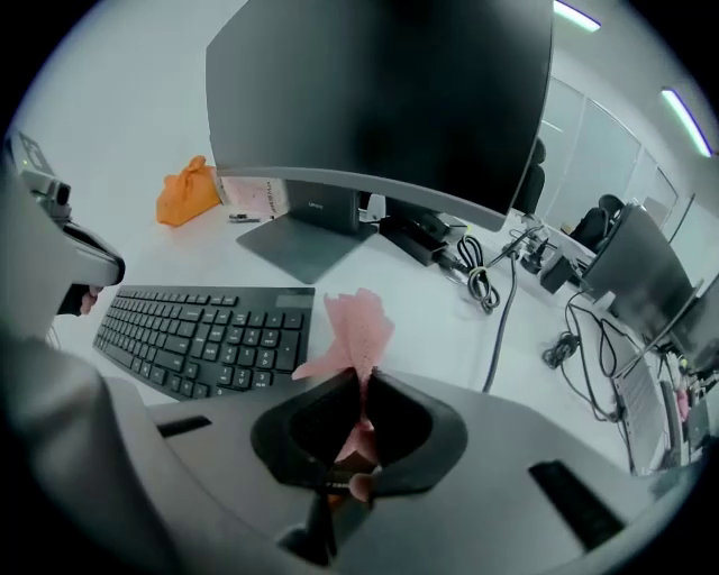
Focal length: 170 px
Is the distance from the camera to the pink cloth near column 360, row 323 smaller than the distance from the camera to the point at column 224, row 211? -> yes
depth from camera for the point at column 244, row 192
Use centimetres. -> The camera is 35.9 centimetres from the point at column 244, row 192.
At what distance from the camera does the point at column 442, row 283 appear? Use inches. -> Maybe 9.3 inches.
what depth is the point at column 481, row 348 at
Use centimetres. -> Estimated at 16.6 centimetres.
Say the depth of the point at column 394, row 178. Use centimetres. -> The depth is 13.5 centimetres.
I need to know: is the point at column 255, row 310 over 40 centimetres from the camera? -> no
